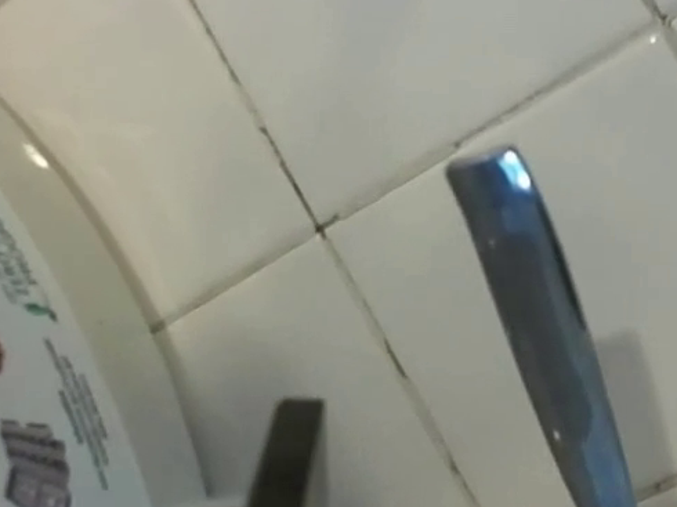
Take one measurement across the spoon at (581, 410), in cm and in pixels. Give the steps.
Physical span ~ 1.5 cm
Opposite edges: (540, 426), (610, 400)
Span in pixels = sqrt((610 - 540)**2 + (426 - 400)**2) = 75 px
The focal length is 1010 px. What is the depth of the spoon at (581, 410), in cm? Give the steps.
Depth = focal length * physical span / span in pixels = 1010 * 1.5 / 75 = 20.2 cm
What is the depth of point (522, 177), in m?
0.190
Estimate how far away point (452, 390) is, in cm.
29.7
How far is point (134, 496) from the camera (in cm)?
26.9
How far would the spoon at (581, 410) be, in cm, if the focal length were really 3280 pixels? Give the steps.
Depth = focal length * physical span / span in pixels = 3280 * 1.5 / 75 = 65.6 cm
